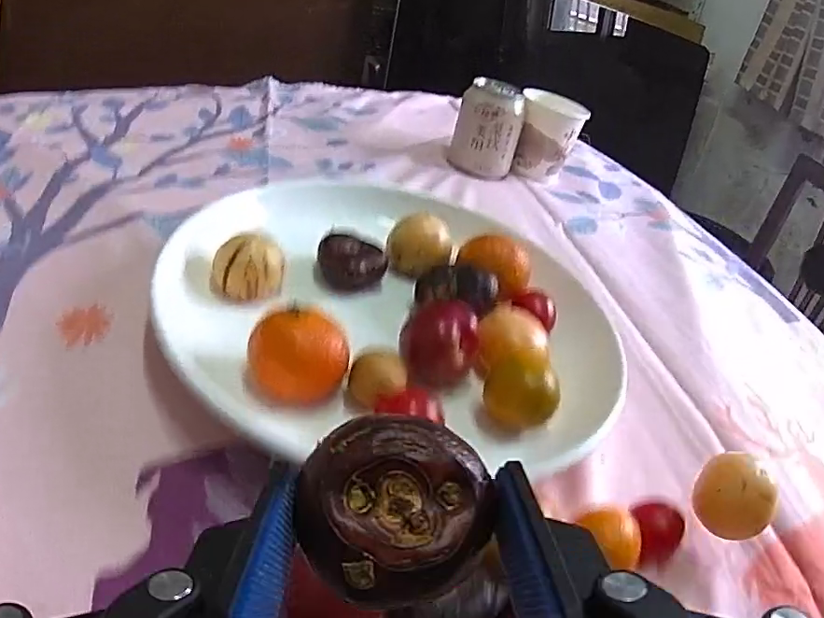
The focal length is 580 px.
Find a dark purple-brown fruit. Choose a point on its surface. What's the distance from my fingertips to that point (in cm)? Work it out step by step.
Where the fingertips would meet: at (393, 486), depth ≈ 13.1 cm
Dark purple-brown fruit: at (395, 495), depth ≈ 11.1 cm
Ahead = object depth - fingertip depth = 11.1 - 13.1 = -2.0 cm
Right of the fingertips ≈ 0.0 cm
Down from the fingertips ≈ -0.3 cm
Total distance = √(ahead² + right² + down²) = √((-2.0)² + 0.0² + (-0.3)²) = 2.0 cm
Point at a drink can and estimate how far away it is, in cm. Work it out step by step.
Position in the image: (488, 124)
Edge pixels: (456, 119), (518, 137)
Span in pixels = √((518 - 456)² + (137 - 119)²) = 65 px
Actual span ≈ 6.3 cm
Distance = focal length × actual span / span in pixels = 580 × 6.3 / 65 = 56.2 cm
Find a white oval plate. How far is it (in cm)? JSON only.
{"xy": [203, 330], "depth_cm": 27.9}
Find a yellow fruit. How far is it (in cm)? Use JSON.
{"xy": [732, 503], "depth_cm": 22.1}
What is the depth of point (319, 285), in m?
0.339
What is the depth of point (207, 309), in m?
0.294
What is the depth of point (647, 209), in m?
0.553
